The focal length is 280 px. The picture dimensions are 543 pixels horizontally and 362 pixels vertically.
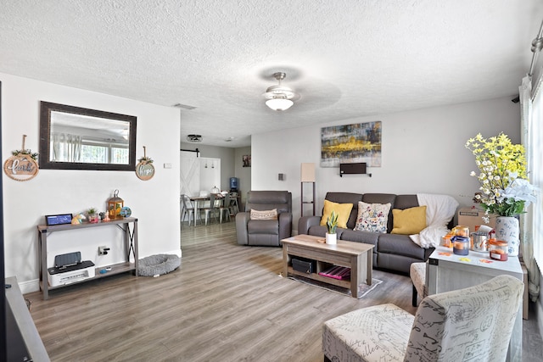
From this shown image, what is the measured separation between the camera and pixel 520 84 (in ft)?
10.7

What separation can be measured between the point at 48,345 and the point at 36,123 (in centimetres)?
233

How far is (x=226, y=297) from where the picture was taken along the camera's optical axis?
2973 mm

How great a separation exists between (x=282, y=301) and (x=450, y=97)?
3.39 meters

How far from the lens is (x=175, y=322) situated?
2488 millimetres

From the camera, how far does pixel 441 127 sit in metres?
4.25

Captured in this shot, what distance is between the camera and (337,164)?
535cm

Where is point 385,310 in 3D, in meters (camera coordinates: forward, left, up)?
(1.81, -0.72, -0.82)

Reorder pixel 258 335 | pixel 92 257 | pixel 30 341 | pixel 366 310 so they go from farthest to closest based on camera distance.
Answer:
1. pixel 92 257
2. pixel 258 335
3. pixel 366 310
4. pixel 30 341

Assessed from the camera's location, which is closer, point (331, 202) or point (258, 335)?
point (258, 335)

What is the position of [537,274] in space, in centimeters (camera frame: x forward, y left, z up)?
(258, -241, -85)

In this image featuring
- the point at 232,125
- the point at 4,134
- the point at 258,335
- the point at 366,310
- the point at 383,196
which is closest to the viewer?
the point at 366,310

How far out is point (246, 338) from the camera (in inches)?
88.9

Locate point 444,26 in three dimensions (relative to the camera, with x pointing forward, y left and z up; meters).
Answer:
(2.09, -1.27, 1.13)

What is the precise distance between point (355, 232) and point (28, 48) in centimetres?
412

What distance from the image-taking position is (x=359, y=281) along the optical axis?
3045 millimetres

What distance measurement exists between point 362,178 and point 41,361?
474cm

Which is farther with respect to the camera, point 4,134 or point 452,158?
point 452,158

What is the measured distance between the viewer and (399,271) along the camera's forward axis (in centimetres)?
376

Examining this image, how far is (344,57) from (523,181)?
5.44ft

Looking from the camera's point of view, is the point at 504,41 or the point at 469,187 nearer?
the point at 504,41

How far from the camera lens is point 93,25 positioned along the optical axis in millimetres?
2070

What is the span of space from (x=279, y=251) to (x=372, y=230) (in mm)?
1601
